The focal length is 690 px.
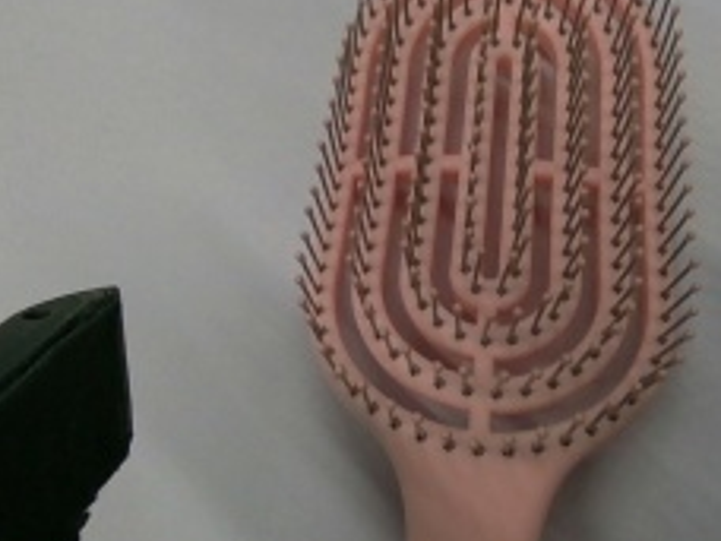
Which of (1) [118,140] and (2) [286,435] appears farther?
(1) [118,140]

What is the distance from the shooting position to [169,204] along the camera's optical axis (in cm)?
15.8

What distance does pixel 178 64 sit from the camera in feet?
0.564

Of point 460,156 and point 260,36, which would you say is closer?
point 460,156

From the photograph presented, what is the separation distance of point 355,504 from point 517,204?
2.59 inches

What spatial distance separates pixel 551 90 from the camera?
14.6 centimetres

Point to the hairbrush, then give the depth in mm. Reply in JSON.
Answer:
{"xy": [494, 213], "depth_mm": 137}

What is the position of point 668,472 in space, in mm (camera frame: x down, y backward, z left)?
(37, -124, -57)

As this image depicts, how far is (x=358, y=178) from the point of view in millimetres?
148

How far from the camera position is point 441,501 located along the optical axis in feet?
0.361

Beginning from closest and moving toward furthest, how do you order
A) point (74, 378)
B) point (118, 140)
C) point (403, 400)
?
point (74, 378), point (403, 400), point (118, 140)

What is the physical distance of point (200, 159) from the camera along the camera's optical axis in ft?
0.528

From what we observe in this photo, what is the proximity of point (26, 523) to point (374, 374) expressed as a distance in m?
0.070

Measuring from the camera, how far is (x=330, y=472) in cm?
13.2

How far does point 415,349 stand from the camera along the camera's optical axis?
0.129 metres

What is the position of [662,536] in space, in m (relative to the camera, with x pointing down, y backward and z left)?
(0.047, -0.120, -0.054)

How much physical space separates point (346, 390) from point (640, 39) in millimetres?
98

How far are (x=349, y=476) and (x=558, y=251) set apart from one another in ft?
0.192
